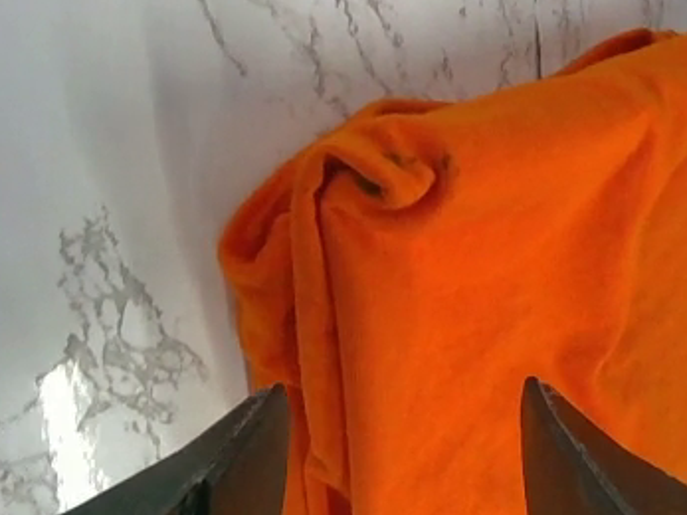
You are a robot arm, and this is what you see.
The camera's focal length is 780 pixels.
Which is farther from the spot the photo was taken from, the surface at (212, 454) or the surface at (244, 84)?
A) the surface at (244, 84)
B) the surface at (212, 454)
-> A
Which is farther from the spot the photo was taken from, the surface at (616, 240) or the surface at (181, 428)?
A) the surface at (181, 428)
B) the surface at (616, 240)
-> B
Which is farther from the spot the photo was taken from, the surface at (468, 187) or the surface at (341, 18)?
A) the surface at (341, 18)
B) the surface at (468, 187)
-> A
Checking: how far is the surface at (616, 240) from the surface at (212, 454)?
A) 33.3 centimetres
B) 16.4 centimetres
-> B
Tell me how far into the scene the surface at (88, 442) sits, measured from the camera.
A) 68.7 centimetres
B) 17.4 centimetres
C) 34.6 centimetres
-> B
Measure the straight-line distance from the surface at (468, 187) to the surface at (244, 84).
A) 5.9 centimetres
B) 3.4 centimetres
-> A
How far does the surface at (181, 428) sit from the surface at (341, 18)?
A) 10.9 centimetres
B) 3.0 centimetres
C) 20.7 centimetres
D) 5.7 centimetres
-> A
